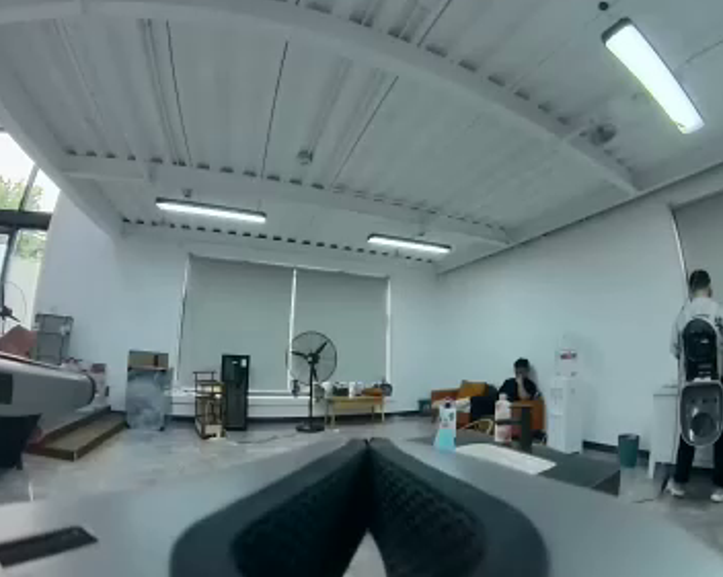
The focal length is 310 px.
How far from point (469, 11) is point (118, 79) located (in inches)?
86.58

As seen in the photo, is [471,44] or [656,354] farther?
[656,354]

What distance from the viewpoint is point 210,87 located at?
1.769 meters

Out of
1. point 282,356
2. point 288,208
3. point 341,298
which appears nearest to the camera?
point 288,208

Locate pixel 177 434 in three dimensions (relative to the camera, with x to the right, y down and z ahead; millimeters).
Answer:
(-2208, 1729, 3228)

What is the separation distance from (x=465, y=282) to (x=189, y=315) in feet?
14.135

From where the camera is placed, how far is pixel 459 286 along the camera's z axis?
506.4 cm

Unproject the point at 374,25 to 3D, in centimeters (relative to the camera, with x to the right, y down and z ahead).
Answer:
(5.6, -140.0, 136.5)

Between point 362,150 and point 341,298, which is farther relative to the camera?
point 341,298

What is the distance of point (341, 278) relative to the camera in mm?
5234

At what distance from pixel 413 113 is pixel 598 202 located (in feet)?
7.383

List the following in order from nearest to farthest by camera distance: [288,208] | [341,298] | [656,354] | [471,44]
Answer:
[471,44]
[656,354]
[288,208]
[341,298]

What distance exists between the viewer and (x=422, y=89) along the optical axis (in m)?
1.805

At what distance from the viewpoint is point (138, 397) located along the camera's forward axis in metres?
3.286

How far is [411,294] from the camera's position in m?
5.469

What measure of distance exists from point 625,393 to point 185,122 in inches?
182.83

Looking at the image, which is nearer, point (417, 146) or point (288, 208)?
point (417, 146)

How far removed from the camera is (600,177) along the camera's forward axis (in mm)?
2489

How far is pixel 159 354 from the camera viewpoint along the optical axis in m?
3.860

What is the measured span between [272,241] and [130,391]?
288.3 centimetres

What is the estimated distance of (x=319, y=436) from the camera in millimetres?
3719

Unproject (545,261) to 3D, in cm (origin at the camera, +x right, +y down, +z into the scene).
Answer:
(230.9, -34.2, 353.6)

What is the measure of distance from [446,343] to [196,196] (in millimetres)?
4392
